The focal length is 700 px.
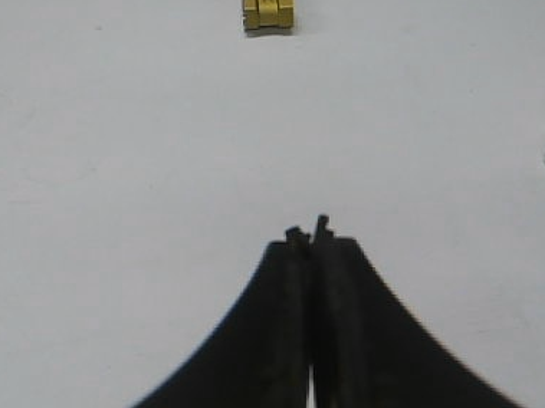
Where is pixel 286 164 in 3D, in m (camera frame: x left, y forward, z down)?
(-0.008, 0.411, -0.023)

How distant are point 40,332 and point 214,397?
0.954ft

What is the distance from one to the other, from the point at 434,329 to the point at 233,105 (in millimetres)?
184

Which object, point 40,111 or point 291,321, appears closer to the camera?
point 291,321

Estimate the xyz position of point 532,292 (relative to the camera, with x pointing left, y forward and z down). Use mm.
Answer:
(-132, 361, 45)

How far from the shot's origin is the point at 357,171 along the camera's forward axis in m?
0.41

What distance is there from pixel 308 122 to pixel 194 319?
14.6 cm

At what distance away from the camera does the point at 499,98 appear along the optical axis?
44.7cm

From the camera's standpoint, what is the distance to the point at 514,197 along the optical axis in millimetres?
398

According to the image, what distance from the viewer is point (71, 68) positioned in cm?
45.7

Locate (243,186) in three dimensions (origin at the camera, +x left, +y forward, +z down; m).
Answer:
(0.016, 0.401, -0.010)

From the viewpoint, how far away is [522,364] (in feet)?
1.11

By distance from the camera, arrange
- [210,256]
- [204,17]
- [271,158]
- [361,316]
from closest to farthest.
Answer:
[361,316]
[210,256]
[271,158]
[204,17]

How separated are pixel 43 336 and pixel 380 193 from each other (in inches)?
7.38

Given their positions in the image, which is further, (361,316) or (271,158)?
(271,158)

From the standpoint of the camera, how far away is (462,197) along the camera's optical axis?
0.40 meters

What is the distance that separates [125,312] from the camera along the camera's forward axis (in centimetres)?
35.2

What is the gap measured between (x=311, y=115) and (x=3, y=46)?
0.21m

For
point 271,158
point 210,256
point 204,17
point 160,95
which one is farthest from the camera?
point 204,17

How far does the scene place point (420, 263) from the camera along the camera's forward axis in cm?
37.0

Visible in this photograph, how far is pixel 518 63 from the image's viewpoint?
46.8 centimetres

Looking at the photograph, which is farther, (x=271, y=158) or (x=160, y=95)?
(x=160, y=95)

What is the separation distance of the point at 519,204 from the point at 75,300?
0.24 metres
